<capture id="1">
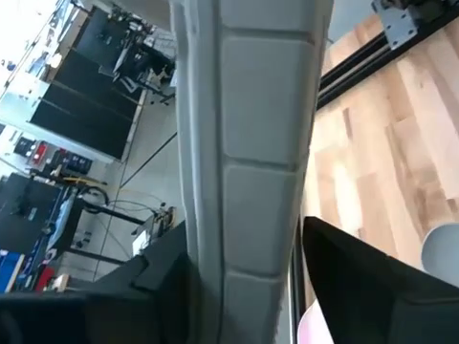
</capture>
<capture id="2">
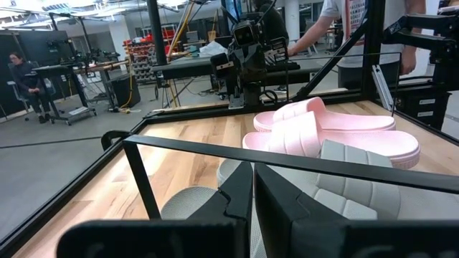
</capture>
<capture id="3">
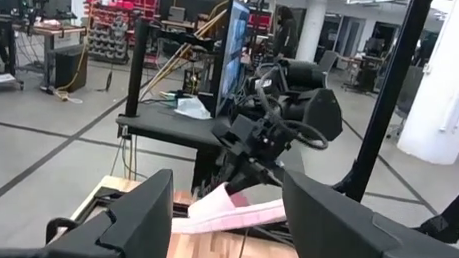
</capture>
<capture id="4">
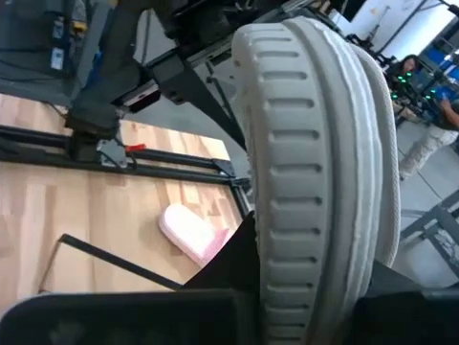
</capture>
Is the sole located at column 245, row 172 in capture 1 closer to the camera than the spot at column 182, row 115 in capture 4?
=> Yes.
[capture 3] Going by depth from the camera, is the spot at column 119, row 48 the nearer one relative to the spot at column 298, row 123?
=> No.
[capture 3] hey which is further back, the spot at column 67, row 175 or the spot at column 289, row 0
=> The spot at column 289, row 0.
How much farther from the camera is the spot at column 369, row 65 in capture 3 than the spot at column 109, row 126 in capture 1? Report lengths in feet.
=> 2.7 ft.
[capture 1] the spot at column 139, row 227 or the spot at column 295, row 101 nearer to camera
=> The spot at column 295, row 101.
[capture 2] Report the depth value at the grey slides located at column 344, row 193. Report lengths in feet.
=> 0.7 ft.
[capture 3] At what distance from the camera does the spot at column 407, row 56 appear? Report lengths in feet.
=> 2.4 ft.
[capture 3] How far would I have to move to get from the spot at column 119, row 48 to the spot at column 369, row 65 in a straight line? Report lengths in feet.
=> 13.5 ft.
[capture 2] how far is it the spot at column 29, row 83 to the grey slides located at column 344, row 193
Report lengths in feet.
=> 15.2 ft.
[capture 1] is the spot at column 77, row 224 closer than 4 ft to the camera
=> No.
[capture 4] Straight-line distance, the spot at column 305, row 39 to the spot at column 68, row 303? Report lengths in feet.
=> 0.2 ft.
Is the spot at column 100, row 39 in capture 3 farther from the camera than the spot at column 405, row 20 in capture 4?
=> Yes.
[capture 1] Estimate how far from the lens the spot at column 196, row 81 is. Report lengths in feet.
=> 0.2 ft.
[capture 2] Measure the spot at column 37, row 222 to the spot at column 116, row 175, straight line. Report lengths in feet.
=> 0.5 ft.
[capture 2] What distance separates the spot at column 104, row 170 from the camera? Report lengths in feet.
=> 1.7 ft.
